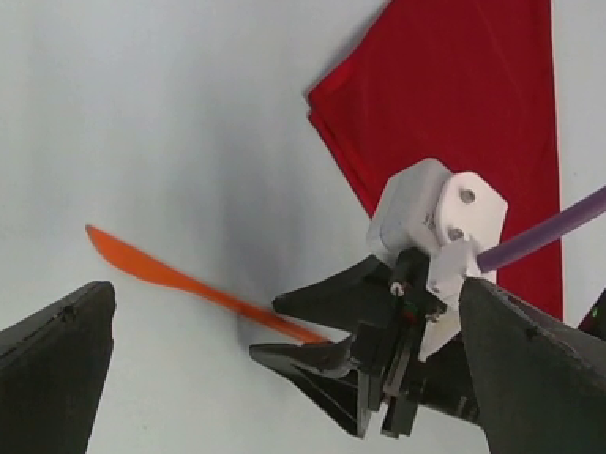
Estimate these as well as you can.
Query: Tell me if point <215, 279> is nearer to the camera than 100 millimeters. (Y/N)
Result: N
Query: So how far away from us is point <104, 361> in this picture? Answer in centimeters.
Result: 14.1 centimeters
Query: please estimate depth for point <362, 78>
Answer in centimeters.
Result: 44.3 centimeters
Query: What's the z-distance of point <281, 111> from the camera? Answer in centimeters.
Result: 40.0 centimeters
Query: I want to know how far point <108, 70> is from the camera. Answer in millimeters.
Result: 324 millimeters
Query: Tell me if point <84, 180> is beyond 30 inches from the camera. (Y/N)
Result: N
